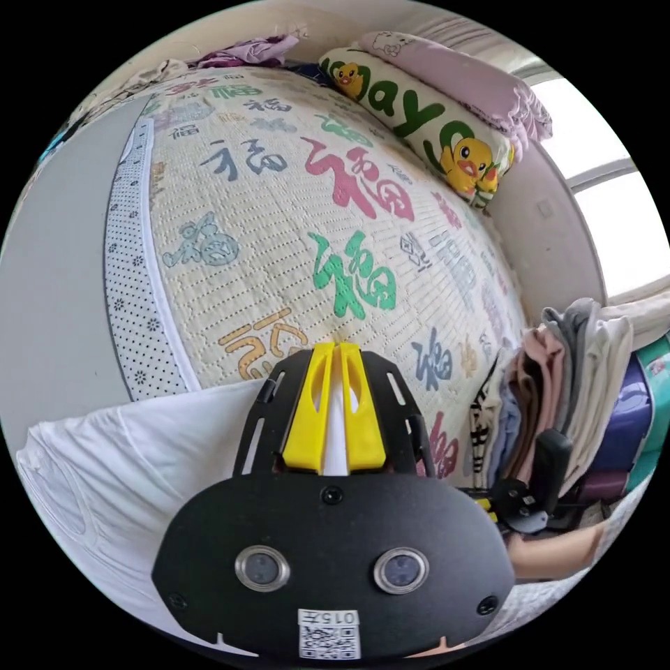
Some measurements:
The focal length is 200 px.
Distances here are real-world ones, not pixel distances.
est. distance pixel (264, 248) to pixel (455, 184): 732 mm.
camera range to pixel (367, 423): 74 mm.
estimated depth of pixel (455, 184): 474 mm.
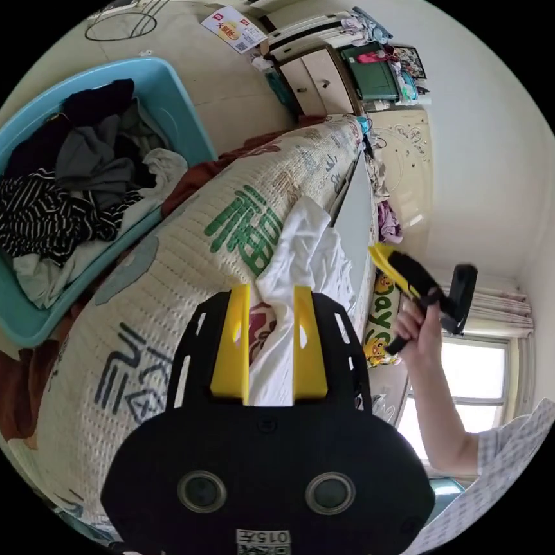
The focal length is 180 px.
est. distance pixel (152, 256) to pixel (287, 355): 202 mm.
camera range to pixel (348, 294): 498 mm.
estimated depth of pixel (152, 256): 134 mm.
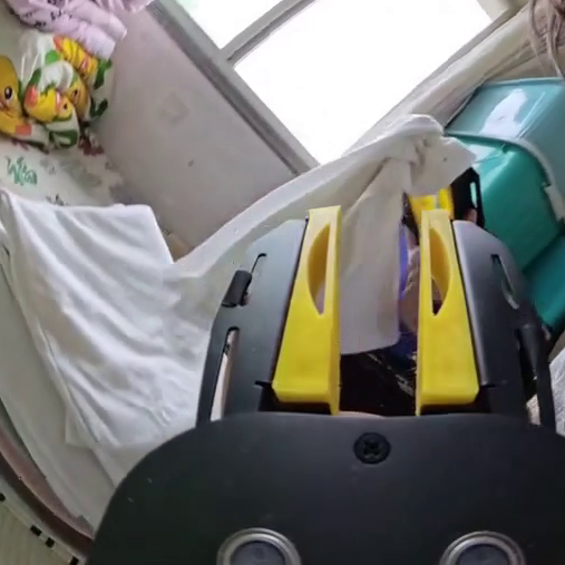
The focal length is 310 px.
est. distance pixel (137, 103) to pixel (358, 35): 1009 mm.
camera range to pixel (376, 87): 1186 mm.
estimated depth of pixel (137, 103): 1081 mm.
